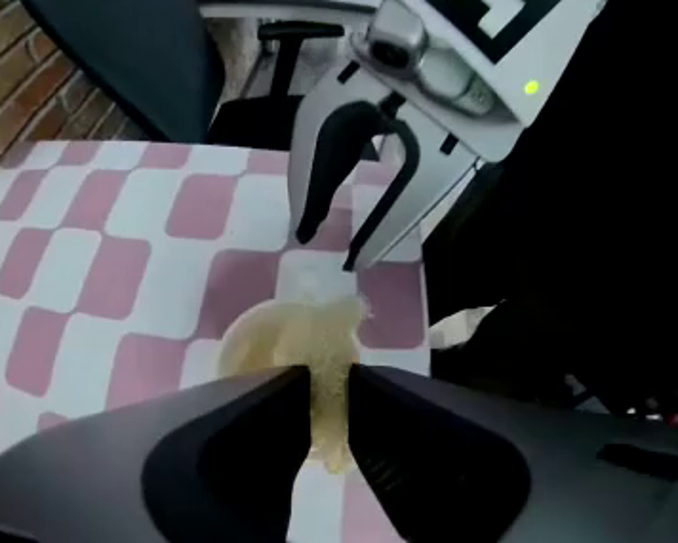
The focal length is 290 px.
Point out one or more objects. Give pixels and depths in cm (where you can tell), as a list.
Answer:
- sponge (326, 401): 11.1 cm
- cup (275, 340)

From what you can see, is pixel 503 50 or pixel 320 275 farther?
pixel 320 275

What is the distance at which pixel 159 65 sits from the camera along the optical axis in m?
0.374

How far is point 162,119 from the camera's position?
39.3 centimetres

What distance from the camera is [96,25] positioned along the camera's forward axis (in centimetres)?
22.4

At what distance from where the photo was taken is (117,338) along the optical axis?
0.224m

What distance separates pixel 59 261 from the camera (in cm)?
23.6

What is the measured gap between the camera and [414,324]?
0.897 feet

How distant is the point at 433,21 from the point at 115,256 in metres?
0.326

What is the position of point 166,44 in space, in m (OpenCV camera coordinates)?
(-0.324, -0.415, 0.386)

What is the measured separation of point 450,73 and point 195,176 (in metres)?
0.290

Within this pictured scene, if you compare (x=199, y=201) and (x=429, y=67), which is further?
(x=199, y=201)

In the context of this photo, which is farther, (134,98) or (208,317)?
(134,98)

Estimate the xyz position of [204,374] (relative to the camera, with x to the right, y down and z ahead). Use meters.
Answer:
(-0.112, 0.090, 0.229)

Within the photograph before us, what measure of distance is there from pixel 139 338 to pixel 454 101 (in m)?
0.297

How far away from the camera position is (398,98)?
14.1 cm

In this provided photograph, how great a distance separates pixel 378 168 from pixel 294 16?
634 mm

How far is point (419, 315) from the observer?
10.92 inches
